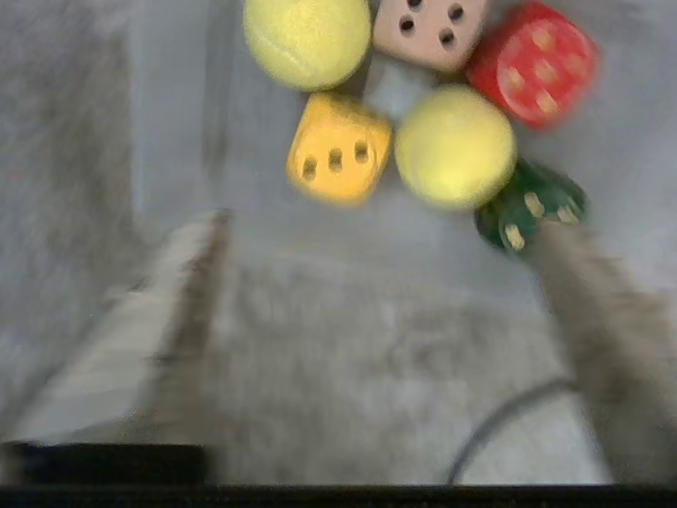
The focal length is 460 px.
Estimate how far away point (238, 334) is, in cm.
37.6
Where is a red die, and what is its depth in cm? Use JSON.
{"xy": [533, 62], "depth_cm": 22.2}
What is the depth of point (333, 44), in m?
0.219
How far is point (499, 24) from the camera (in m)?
0.243
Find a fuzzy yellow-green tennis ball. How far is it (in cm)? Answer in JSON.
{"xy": [307, 34], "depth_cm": 21.7}
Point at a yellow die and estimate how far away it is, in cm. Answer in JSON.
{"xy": [342, 140], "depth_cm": 24.4}
